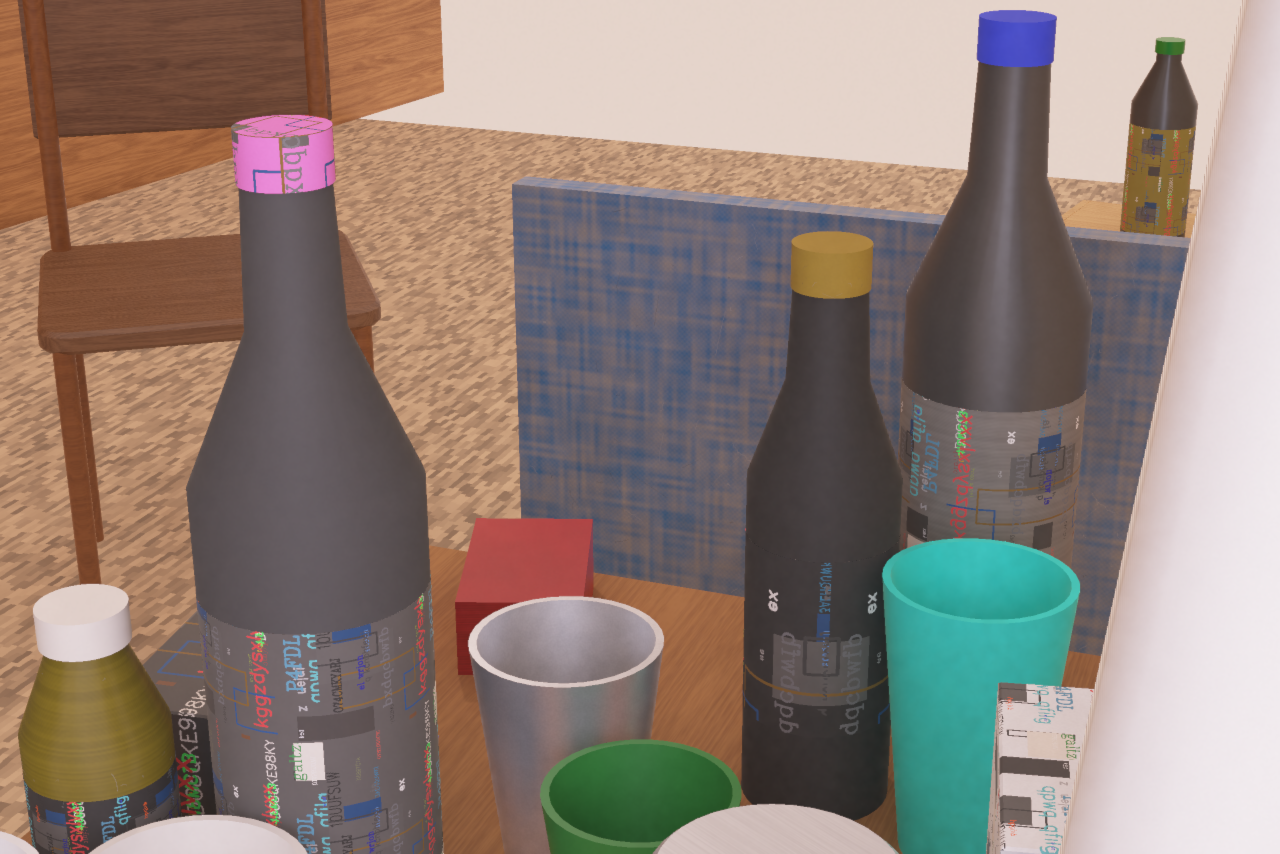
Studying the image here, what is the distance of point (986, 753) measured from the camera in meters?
0.713

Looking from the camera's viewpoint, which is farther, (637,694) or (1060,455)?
(1060,455)

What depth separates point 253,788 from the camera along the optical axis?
630mm

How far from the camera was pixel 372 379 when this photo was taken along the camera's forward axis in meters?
0.614

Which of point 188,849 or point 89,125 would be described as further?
point 89,125

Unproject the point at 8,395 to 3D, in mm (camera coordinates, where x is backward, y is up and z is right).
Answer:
(-3583, 58, -1157)

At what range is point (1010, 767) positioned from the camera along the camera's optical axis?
53.5cm

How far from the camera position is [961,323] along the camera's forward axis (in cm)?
77.5

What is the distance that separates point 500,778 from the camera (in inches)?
28.64

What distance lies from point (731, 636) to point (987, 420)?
0.200 meters

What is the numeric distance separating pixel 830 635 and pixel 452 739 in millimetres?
188

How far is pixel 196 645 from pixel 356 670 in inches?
6.74

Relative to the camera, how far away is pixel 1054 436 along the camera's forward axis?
0.792 metres

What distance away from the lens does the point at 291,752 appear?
620 millimetres

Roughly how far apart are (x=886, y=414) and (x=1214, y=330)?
784 millimetres

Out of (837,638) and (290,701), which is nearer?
(290,701)

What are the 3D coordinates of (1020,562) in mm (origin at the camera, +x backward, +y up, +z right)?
(-747, -52, 145)
